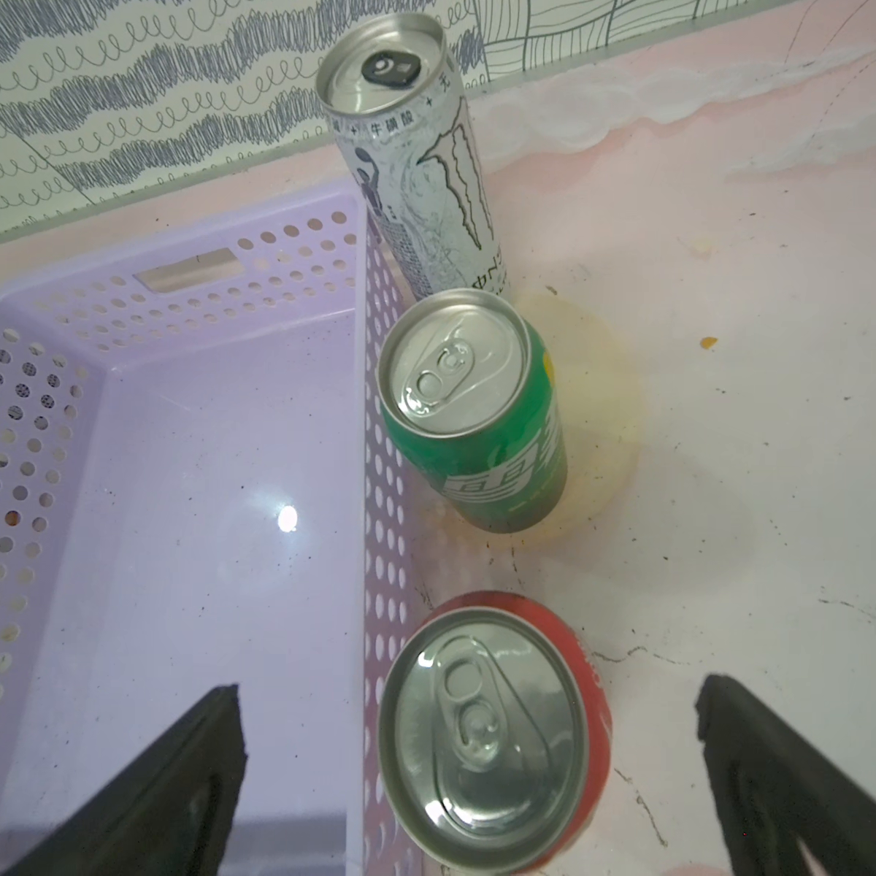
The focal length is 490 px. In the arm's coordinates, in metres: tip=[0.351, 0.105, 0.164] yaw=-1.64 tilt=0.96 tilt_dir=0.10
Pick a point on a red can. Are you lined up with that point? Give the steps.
Red can: pixel (485, 742)
Where the gripper would land if lowered vertically: (500, 706)
Error right in the picture: about -0.004 m
Error up in the picture: about -0.007 m
Picture right, in the arm's axes = (cos(yaw), sin(yaw)) = (cos(-1.64), sin(-1.64)) = (-0.069, -0.998)
Picture up, in the arm's axes = (-sin(yaw), cos(yaw)) = (0.998, -0.069)
Move = error right * picture right + error up * picture up = -0.004 * (-0.069, -0.998) + (-0.007) * (0.998, -0.069) = (-0.007, 0.004) m
Target = tip + move = (0.351, 0.105) + (-0.007, 0.004) = (0.344, 0.109) m
Distance to move = sqrt((-0.007)^2 + 0.004^2) = 0.008 m
Lined up (within 0.02 m)? 0.008 < 0.02, so yes
